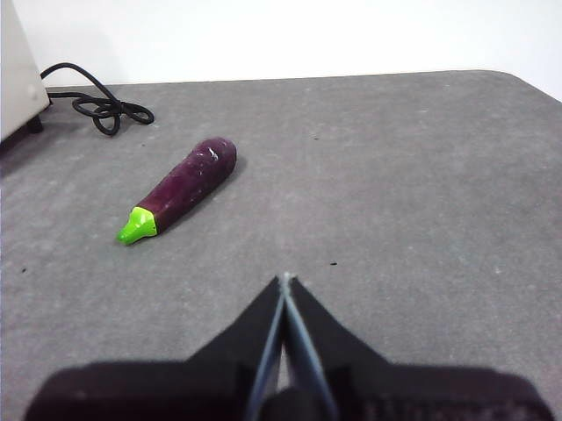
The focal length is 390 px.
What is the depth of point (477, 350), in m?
0.244
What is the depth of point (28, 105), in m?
0.520
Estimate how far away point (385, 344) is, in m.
0.249
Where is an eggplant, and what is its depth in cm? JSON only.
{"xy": [207, 166], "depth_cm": 38.8}
